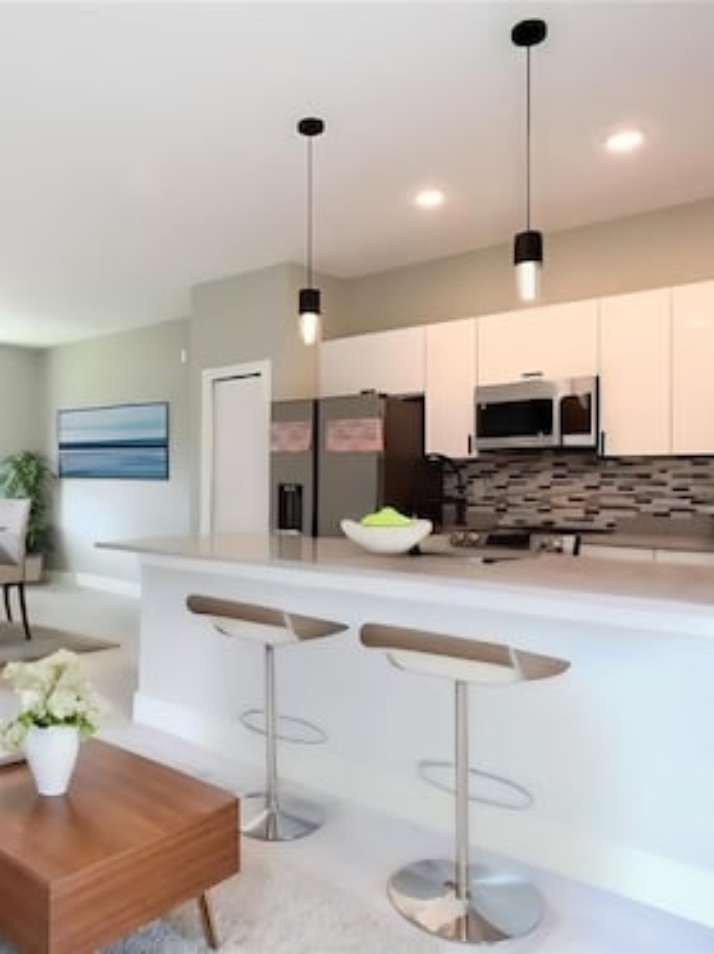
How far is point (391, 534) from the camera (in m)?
2.62
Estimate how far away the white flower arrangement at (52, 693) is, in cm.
181.2
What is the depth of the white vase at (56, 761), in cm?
181.9
